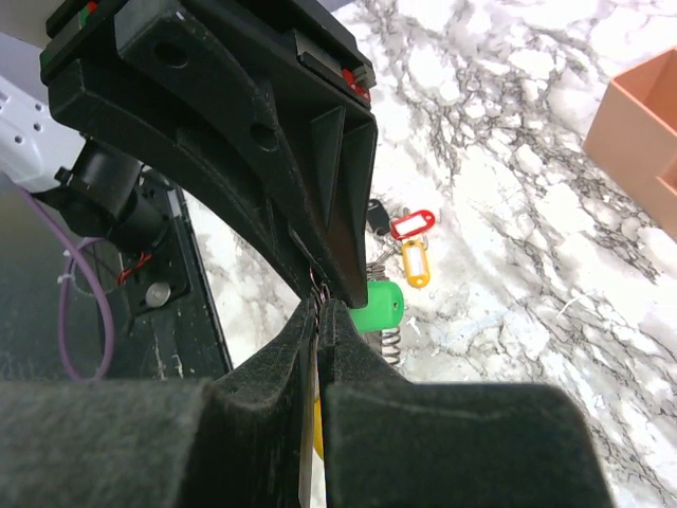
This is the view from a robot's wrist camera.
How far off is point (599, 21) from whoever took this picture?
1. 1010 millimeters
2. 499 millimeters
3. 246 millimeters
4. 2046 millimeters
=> 2. 499 millimeters
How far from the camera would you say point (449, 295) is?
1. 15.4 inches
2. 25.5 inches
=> 1. 15.4 inches
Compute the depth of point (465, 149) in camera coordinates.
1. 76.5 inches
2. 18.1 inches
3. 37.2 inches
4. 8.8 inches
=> 2. 18.1 inches
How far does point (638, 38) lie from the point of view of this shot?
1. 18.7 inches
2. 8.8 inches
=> 1. 18.7 inches
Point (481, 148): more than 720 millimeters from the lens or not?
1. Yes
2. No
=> 2. No
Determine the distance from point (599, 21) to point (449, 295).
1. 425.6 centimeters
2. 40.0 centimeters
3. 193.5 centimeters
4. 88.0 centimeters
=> 2. 40.0 centimeters
